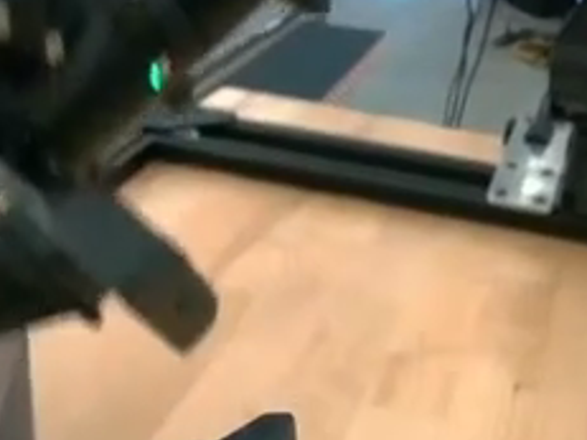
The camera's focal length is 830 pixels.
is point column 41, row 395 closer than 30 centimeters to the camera No
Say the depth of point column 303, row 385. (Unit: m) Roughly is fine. 0.47 meters
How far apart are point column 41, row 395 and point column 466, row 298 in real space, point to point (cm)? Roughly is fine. 27 centimeters
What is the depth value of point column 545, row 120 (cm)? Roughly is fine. 71 centimeters
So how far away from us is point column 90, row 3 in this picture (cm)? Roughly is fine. 25 centimeters
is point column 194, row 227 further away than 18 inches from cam Yes
